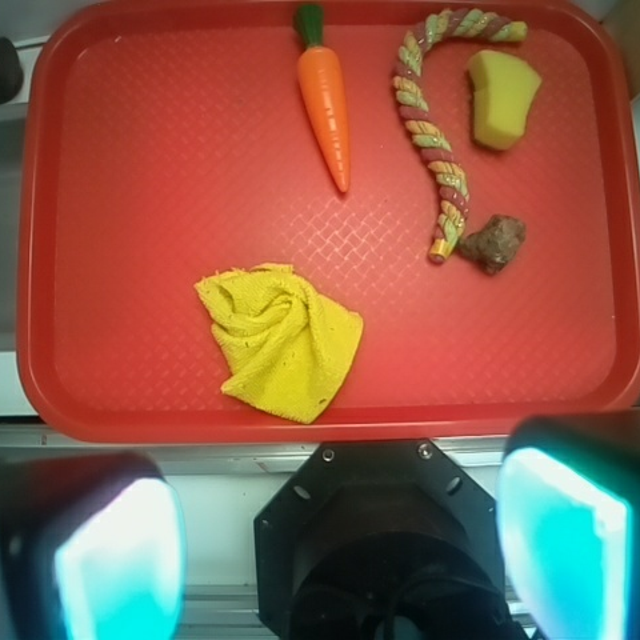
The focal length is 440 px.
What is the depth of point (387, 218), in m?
0.291
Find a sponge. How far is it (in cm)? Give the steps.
Pixel: (500, 100)
Opposite edges: (479, 145), (511, 55)
Size in the image = sqrt((511 - 479)^2 + (145 - 55)^2) = 96 px
Physical size ≈ 5.9 cm
Depth = focal length * physical size / size in the image = 440 * 5.9 / 96 = 27.0 cm
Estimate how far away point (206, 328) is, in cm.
28.3
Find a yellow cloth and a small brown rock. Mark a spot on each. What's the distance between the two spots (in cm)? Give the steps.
Yellow cloth: at (280, 340), depth ≈ 25.9 cm
Small brown rock: at (496, 240), depth ≈ 26.9 cm
Difference in the image plane ≈ 14.5 cm
Depth difference = 26.9 - 25.9 = 1.0 cm
Straight-line distance = sqrt(difference in the image plane^2 + depth difference^2) = sqrt(14.5^2 + 1.0^2) = 14.5 cm
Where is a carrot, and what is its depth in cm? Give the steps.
Pixel: (324, 98)
Opposite edges: (304, 101), (344, 95)
Size in the image = sqrt((344 - 304)^2 + (101 - 95)^2) = 40 px
Physical size ≈ 2.6 cm
Depth = focal length * physical size / size in the image = 440 * 2.6 / 40 = 28.6 cm
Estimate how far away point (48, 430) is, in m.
0.281
